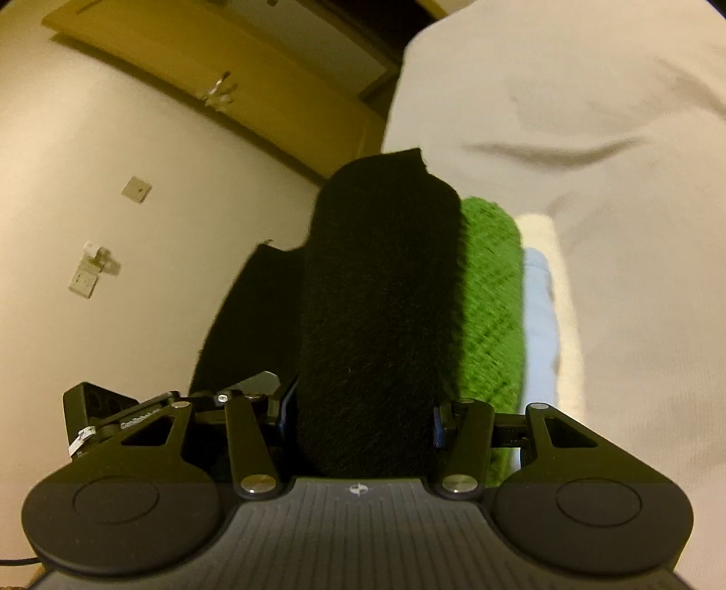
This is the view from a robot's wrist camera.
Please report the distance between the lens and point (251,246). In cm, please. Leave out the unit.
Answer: 130
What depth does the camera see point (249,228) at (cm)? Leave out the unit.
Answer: 131
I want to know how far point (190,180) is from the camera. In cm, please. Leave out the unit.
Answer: 115
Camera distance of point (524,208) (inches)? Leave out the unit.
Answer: 12
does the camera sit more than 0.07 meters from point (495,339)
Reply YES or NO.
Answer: YES.
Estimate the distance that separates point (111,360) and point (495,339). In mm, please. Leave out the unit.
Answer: 1109
